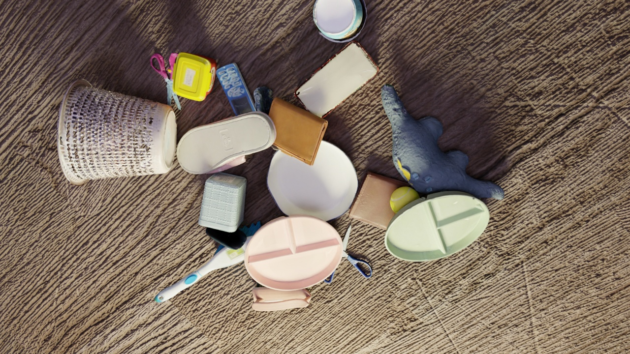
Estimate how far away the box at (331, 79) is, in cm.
92.8
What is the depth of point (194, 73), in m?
0.923
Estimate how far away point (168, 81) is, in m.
1.004
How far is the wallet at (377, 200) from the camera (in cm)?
102.6
